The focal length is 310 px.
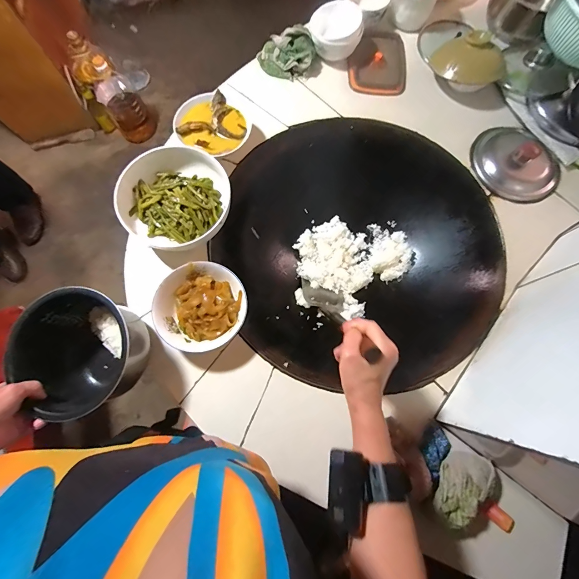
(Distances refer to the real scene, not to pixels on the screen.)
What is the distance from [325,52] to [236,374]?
28.82 inches

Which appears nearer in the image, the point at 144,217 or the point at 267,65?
the point at 144,217

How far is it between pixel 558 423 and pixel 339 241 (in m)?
0.55

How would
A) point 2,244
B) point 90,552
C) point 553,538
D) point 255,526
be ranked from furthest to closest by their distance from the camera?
point 2,244 > point 553,538 > point 255,526 > point 90,552

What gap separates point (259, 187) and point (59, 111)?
1.40 meters

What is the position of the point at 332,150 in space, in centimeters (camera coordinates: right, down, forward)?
(10.2, -32.5, 72.8)

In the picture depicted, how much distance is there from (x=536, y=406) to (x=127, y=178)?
0.72 m

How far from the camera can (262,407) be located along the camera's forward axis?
53.1cm

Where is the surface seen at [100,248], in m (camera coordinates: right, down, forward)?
(-0.881, -0.190, 1.452)

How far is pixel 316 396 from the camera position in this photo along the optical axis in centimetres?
53.2

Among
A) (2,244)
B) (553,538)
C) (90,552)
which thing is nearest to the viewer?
(90,552)

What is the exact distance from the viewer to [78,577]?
5.70 inches

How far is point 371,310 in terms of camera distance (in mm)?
741

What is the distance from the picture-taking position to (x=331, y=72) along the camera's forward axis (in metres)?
0.73

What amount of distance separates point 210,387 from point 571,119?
89.8 centimetres

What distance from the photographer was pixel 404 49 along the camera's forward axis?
744mm

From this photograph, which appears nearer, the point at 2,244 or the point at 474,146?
the point at 474,146

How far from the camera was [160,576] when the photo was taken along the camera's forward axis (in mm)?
154

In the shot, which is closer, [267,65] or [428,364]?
[428,364]

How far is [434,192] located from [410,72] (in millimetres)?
287

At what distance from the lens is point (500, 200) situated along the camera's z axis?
2.167 feet

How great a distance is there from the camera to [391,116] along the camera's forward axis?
2.308 feet

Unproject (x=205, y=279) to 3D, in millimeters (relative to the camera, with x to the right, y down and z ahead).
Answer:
(-145, -17, 539)
